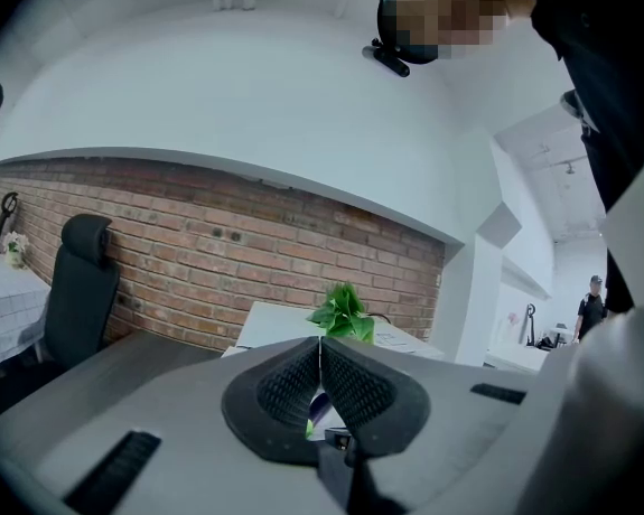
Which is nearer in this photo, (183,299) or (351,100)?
(183,299)

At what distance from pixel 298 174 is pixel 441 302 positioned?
98.1cm

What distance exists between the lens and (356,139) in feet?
1.865

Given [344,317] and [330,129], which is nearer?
[344,317]

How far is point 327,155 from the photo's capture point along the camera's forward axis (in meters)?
0.533

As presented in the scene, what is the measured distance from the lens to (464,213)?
76.0 centimetres

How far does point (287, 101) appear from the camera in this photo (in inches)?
19.43

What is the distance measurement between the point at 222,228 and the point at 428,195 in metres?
0.874

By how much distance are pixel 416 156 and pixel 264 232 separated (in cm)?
75.7

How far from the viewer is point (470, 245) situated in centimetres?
72.7

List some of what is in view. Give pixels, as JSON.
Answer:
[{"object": "black chair", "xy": [74, 284]}]

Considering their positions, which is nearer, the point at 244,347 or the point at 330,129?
the point at 244,347

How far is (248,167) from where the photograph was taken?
1.590 feet

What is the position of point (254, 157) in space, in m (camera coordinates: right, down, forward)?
(-0.211, -0.317, 0.464)

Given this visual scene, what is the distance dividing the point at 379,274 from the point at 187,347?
83.7 centimetres

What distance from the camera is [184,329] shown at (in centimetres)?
49.7

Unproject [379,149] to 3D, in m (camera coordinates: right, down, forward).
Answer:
(0.233, -0.439, 0.597)

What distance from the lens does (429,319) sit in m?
0.844
